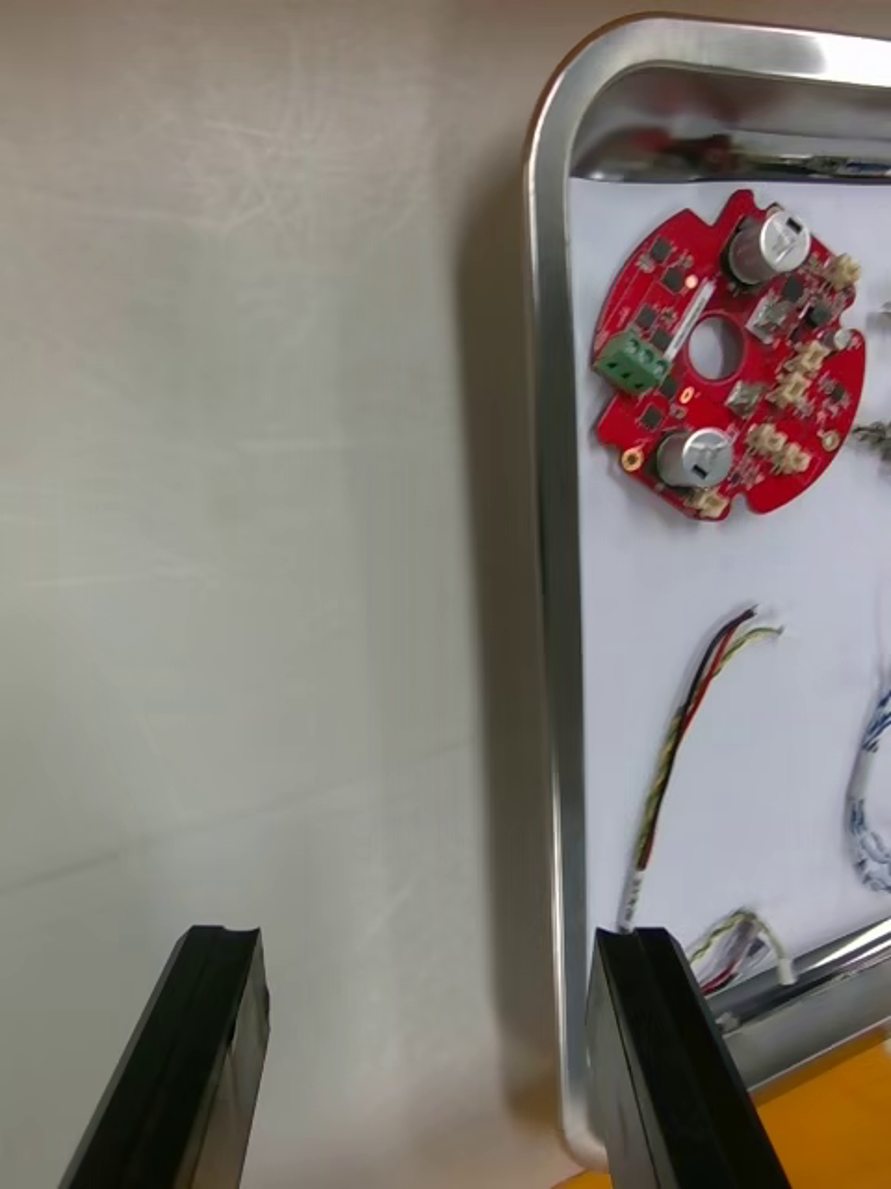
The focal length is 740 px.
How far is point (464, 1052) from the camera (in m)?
0.25
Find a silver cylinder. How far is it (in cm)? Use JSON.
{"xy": [700, 456], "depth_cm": 19.9}
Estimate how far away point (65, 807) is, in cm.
18.0
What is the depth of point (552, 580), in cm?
18.6
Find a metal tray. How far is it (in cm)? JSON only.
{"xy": [669, 101], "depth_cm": 17.6}
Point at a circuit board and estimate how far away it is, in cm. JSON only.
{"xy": [793, 385], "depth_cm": 21.5}
